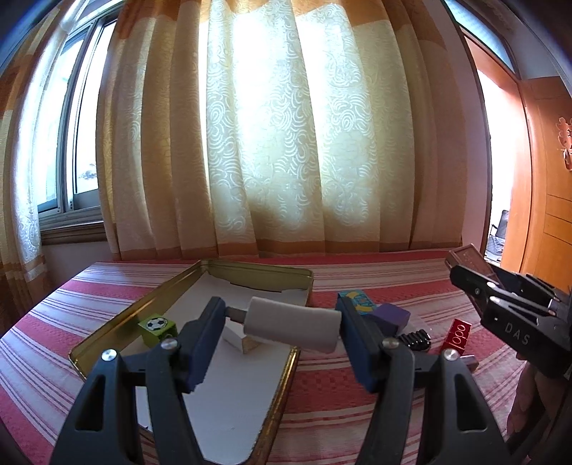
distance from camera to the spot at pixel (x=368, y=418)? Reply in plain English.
The distance between the camera and the spot at pixel (x=368, y=418) comes out to 5.2 in.
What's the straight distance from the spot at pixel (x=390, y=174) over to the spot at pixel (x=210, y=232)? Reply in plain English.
As the crow flies, the spot at pixel (x=390, y=174) to the spot at pixel (x=210, y=232) is 18.4 in.
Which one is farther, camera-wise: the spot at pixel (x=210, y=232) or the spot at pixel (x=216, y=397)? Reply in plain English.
Comparing the spot at pixel (x=216, y=397) and the spot at pixel (x=210, y=232), the more distant object is the spot at pixel (x=210, y=232).
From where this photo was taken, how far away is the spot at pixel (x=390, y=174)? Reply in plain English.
The camera sees the spot at pixel (x=390, y=174) at a depth of 19.2 in.
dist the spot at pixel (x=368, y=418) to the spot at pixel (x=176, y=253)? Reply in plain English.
In the real scene, the spot at pixel (x=368, y=418) and the spot at pixel (x=176, y=253) are separated by 19.9 in, point to point.
